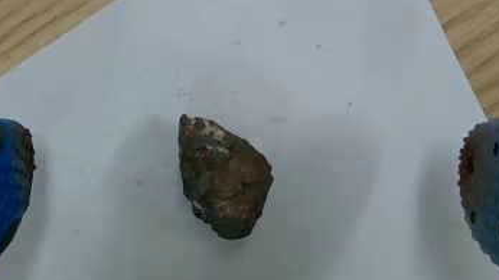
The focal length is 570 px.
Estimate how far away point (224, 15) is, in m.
0.125
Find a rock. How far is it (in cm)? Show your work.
Position in the image: (224, 175)
Edge pixels: (179, 156), (262, 206)
Apparent span = √((262 - 179)² + (206 - 156)²) = 97 px
Physical span ≈ 2.0 cm
Distance from the camera = focal length · physical span / apparent span = 570 · 2.0 / 97 = 11.8 cm
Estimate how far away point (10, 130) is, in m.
0.103
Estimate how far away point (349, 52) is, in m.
0.129
